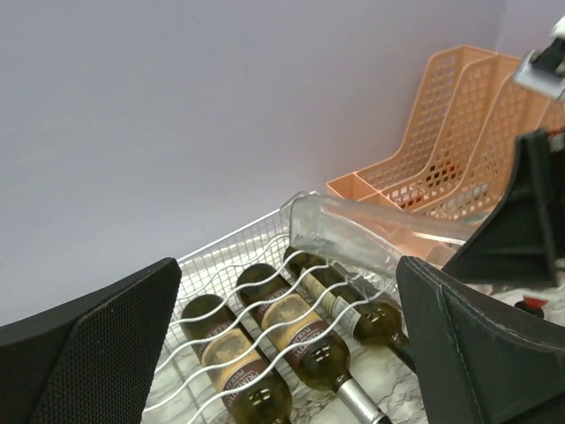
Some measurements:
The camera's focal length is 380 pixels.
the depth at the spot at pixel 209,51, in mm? 563mm
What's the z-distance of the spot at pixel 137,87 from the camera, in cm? 55.3cm
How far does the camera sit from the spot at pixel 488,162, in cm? 65.8cm
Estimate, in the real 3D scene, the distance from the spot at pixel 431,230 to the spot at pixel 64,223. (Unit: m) 0.552m
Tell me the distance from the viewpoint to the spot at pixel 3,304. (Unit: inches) 25.3in
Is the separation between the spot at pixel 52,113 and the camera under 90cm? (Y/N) Y
